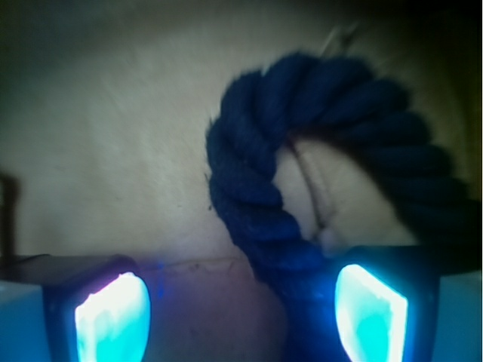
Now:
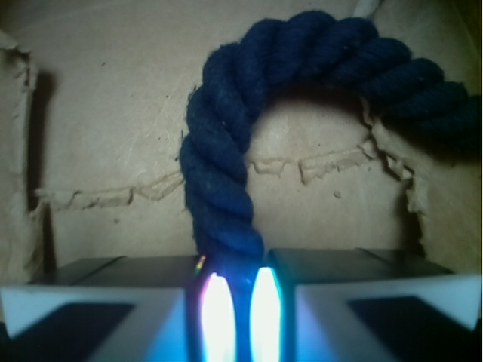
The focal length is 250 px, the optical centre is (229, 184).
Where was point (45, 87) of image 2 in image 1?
[11, 191]
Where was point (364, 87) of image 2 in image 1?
moved
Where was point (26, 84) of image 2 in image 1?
out of view
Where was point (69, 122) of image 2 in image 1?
[34, 226]
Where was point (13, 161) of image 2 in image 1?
out of view
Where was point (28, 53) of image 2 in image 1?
out of view
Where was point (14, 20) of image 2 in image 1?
out of view
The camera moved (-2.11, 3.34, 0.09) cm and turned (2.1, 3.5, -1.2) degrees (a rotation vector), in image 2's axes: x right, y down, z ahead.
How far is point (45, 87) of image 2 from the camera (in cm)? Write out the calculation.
In image 1: (11, 191)
Lens distortion: too large to triangulate
Depth ≈ 7.2 cm
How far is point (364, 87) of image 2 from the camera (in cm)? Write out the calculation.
In image 1: it moved, so can't triangulate
Depth ≈ 6.4 cm
